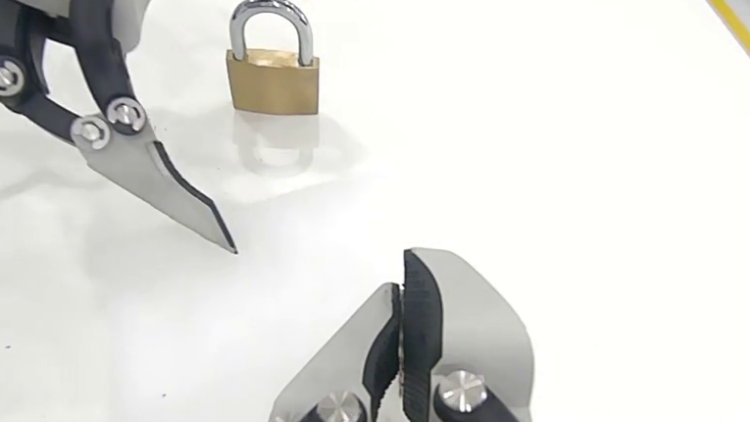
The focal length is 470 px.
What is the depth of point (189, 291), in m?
0.20
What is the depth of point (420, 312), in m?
0.11
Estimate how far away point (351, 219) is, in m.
0.23
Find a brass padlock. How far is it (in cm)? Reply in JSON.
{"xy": [267, 79], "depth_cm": 23.4}
